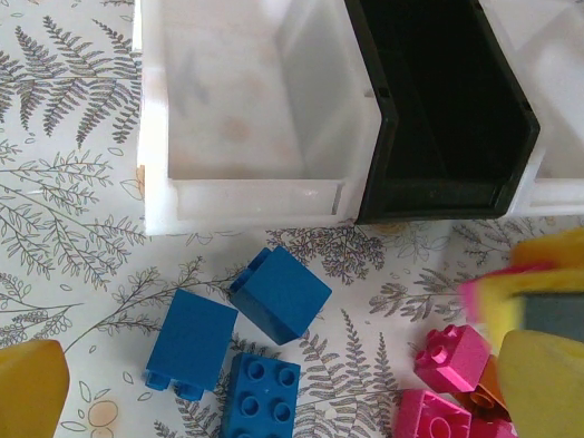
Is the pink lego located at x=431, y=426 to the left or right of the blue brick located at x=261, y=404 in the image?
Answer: right
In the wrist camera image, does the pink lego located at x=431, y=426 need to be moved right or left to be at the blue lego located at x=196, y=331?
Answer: left
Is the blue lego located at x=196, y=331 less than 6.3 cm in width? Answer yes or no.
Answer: yes
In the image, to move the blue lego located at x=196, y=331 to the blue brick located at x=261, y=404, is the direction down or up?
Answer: down
